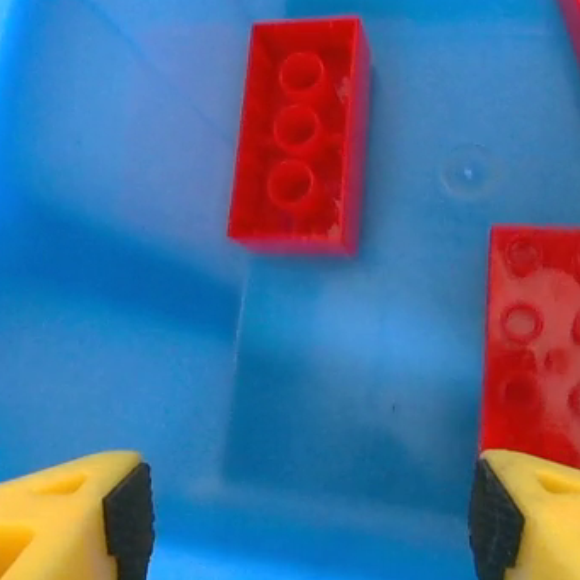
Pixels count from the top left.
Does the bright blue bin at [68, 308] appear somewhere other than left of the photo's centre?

no

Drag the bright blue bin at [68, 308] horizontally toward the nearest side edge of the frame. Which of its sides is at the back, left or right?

right

